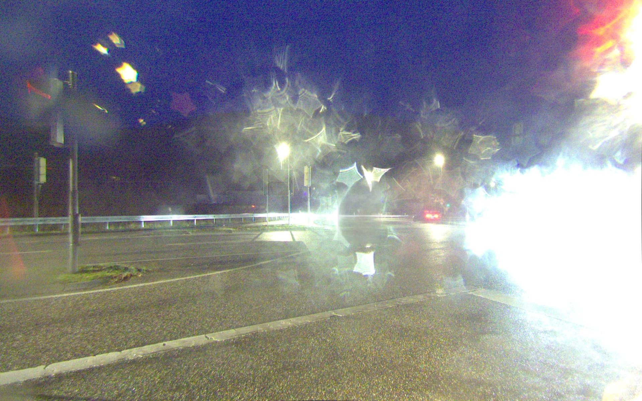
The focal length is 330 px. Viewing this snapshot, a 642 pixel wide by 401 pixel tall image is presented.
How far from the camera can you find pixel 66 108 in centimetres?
611

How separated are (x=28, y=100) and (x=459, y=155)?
33.7 meters

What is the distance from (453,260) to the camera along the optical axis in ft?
27.2

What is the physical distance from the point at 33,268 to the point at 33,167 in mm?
13095

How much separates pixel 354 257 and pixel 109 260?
19.2 ft

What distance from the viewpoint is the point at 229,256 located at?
28.2 ft

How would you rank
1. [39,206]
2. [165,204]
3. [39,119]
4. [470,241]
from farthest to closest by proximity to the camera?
[165,204] > [39,206] > [470,241] > [39,119]

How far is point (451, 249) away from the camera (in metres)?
10.4

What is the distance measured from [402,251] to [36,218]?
16.7 meters

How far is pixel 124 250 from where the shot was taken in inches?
354

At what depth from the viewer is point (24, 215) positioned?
15065 millimetres

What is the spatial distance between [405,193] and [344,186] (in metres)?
12.2

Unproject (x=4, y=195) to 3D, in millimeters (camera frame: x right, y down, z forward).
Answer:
(-18633, -436, 19244)

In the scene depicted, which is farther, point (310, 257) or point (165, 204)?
point (165, 204)

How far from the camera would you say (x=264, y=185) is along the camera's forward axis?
19.5m

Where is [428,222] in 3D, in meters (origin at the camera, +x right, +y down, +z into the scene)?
(11.04, 1.92, 34.72)

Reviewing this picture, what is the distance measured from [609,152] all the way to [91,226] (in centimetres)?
2666

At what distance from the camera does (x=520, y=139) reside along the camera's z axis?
20.7m

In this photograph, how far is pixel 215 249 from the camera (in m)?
9.46

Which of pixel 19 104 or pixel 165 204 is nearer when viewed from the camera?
pixel 19 104

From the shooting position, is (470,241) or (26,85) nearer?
(26,85)

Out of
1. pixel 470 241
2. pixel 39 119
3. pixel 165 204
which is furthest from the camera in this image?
pixel 165 204

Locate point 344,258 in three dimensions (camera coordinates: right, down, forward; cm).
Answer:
(55, 139, 865)
